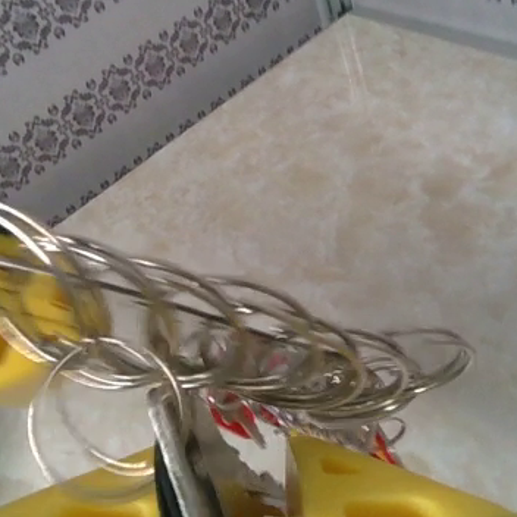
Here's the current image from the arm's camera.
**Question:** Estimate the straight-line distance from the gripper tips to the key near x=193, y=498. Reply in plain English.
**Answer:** 2.3 cm away.

